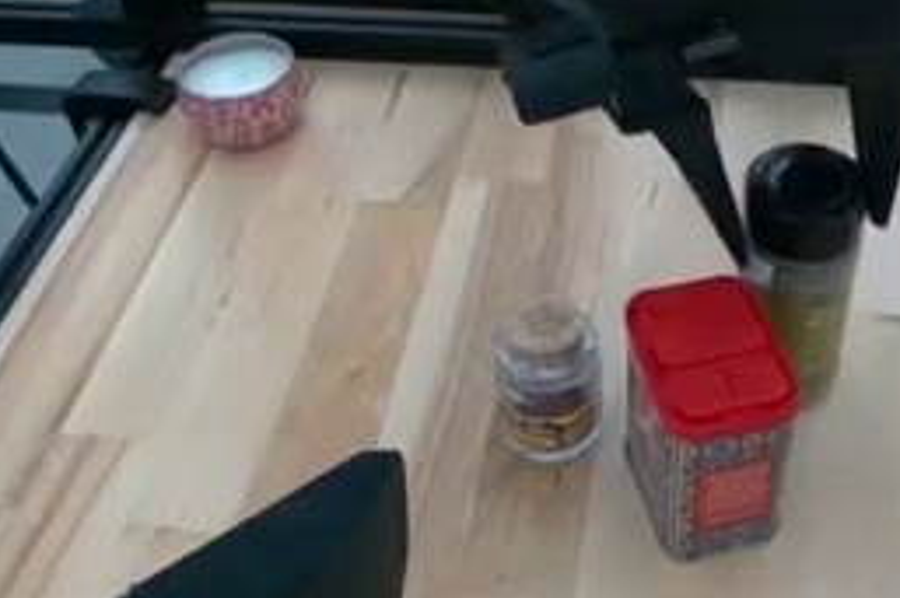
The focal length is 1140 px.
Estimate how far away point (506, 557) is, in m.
0.423
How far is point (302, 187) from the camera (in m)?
0.571
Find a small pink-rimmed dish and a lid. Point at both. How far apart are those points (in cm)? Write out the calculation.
Small pink-rimmed dish: at (239, 82), depth ≈ 57.5 cm
Lid: at (800, 187), depth ≈ 40.6 cm
Difference across the image ≈ 26.5 cm
Depth difference = 57.5 − 40.6 = 16.9 cm
Total distance = √(difference across the image² + depth difference²) = √(26.5² + 16.9²) = 31.4 cm
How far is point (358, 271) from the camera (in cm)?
52.9
